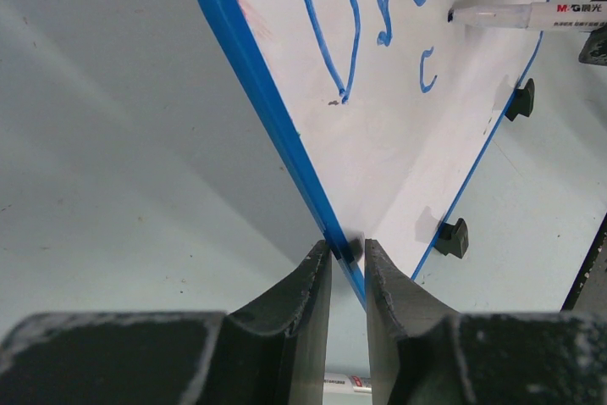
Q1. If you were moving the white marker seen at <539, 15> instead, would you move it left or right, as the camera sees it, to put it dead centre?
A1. Left

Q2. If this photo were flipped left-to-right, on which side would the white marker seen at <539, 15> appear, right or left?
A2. Left

